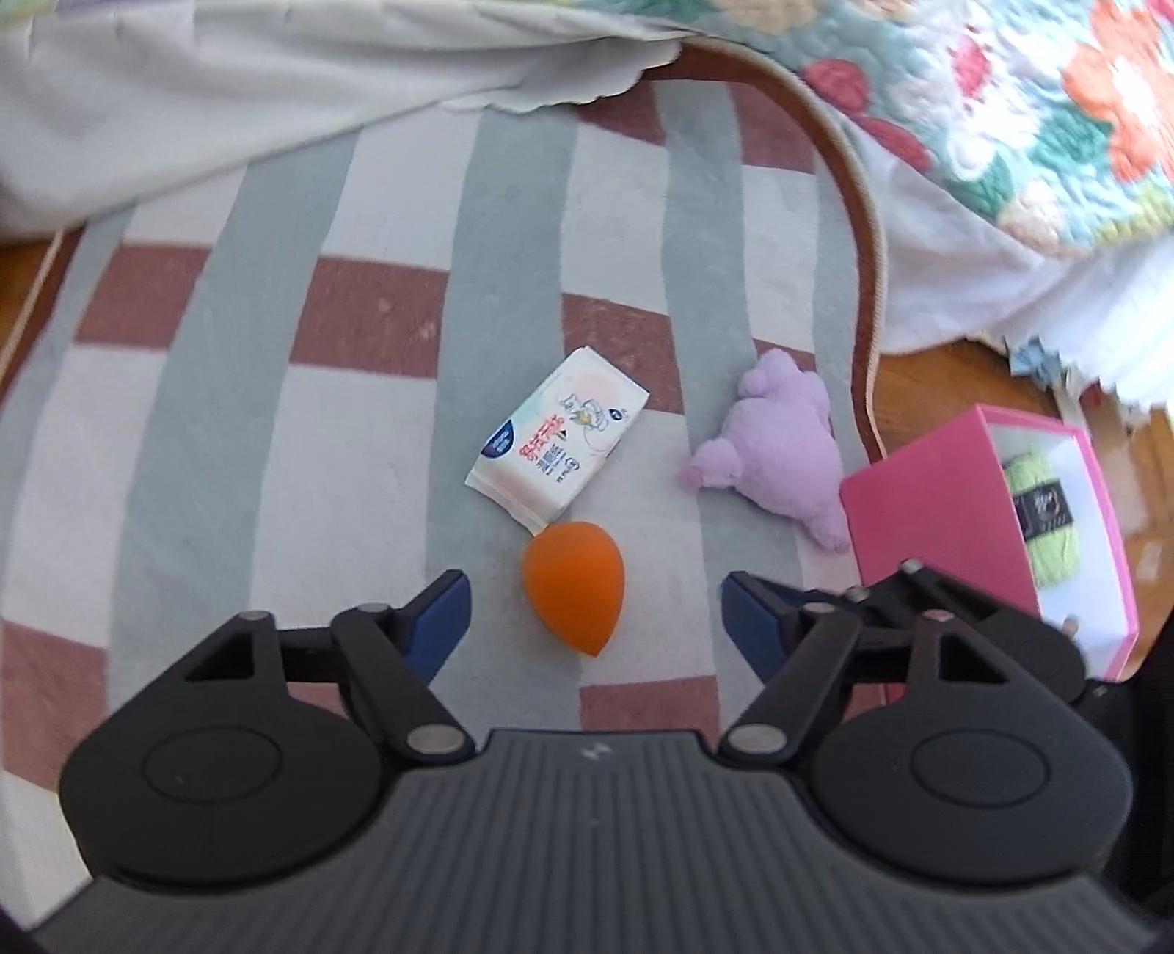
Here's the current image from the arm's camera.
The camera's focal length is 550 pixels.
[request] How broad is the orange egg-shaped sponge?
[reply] 0.038 metres
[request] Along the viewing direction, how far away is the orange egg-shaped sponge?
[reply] 0.199 metres
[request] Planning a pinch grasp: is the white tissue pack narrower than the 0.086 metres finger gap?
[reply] Yes
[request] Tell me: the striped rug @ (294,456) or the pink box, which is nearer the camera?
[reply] The striped rug
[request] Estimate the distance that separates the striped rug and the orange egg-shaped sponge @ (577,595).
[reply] 0.130 metres
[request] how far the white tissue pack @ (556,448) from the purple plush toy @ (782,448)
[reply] 0.115 metres
